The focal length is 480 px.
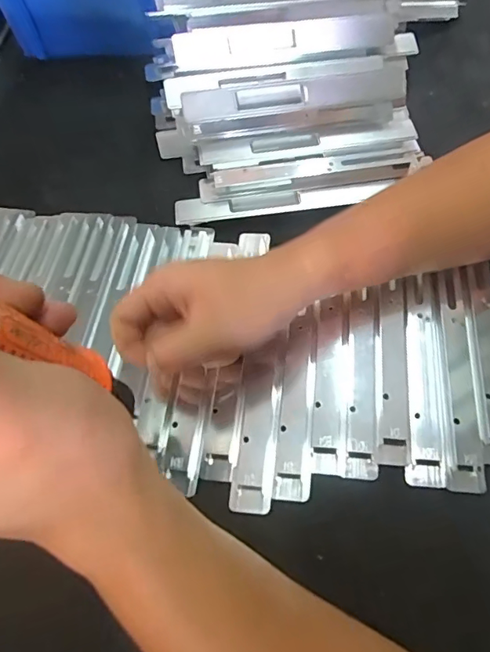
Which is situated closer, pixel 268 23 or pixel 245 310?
pixel 245 310

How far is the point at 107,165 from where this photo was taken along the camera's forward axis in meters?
0.50

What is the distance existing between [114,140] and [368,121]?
27.3 centimetres

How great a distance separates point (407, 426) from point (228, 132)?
0.30 m

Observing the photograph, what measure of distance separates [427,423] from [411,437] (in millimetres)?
16

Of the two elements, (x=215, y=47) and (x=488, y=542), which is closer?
(x=488, y=542)

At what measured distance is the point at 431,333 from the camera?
36.7 cm

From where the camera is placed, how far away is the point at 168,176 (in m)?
0.48

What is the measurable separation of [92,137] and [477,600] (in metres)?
0.53

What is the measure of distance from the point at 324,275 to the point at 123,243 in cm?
20.3

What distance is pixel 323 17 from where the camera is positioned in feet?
1.34

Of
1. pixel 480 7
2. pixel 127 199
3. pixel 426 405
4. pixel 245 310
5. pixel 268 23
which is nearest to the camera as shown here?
pixel 245 310

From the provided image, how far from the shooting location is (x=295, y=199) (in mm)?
440

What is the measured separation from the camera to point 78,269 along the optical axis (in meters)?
0.42

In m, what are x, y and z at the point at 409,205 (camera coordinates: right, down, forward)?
(0.118, -0.087, 0.327)

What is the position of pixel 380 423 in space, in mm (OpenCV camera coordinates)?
(98, 68, 345)

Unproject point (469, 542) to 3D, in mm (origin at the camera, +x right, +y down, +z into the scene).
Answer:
(150, 142, 325)

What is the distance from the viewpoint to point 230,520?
345 mm

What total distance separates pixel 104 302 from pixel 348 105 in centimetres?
28.5

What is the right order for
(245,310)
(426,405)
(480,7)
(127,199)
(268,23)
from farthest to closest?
(480,7) > (127,199) > (268,23) > (426,405) > (245,310)

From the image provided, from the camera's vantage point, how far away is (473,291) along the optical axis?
36.8 cm

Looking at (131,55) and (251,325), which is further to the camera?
(131,55)

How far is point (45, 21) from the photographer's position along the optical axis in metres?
0.50
